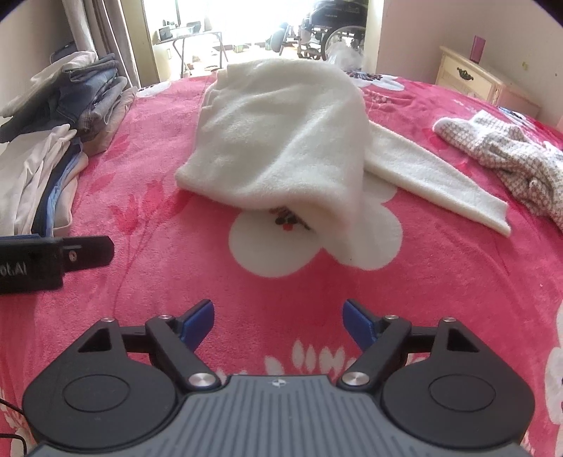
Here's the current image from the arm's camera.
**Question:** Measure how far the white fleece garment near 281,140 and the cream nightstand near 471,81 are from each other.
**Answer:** roughly 1.307 meters

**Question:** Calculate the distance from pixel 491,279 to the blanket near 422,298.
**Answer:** roughly 0.112 meters

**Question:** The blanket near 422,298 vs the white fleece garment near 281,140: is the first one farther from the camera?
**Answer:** no

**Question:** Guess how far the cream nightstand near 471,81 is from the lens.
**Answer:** roughly 0.844 meters

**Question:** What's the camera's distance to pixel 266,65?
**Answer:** roughly 0.325 meters

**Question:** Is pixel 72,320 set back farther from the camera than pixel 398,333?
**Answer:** yes

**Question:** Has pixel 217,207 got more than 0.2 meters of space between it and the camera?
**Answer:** yes

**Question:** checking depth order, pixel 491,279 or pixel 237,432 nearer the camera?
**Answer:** pixel 237,432

